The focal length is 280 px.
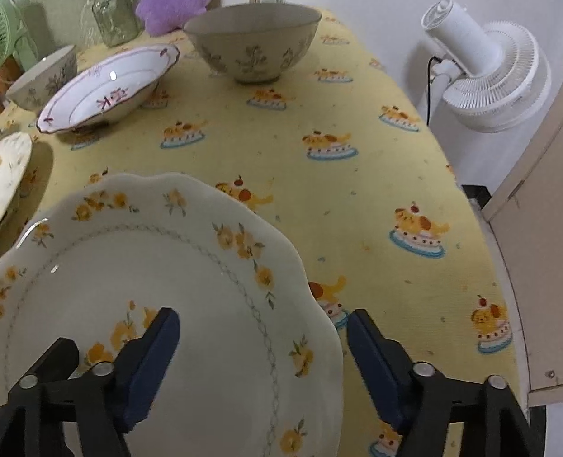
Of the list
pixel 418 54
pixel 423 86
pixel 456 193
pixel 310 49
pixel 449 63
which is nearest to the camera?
pixel 456 193

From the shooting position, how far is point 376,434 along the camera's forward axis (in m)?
0.10

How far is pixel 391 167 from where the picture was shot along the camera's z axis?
185 millimetres

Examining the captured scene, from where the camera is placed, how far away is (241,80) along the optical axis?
233 millimetres

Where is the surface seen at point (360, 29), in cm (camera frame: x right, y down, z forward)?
(18.4, -44.4, 48.8)

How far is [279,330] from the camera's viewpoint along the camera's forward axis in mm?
106

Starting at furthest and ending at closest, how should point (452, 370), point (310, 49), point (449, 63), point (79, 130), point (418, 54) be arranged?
point (418, 54), point (449, 63), point (310, 49), point (79, 130), point (452, 370)

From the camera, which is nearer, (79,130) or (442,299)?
(442,299)

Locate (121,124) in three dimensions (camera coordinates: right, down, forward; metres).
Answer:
(-0.152, -0.103, 0.224)

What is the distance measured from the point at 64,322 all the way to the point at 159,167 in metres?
0.13

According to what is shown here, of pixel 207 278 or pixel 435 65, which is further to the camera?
pixel 435 65

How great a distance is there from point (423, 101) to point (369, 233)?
0.51 meters

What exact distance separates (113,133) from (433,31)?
0.52m

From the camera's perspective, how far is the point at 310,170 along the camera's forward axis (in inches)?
7.15

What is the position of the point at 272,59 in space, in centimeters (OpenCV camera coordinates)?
(-0.5, -13.9, 19.9)

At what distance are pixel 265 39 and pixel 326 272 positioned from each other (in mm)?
172

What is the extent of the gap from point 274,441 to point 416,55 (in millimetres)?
763

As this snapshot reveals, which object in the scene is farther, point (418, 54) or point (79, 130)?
point (418, 54)

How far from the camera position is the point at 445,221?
0.527ft

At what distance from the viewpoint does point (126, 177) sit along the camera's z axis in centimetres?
13.7

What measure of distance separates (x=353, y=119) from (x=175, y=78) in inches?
7.90

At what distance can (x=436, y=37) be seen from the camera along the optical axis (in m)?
0.36

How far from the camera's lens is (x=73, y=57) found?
243 millimetres
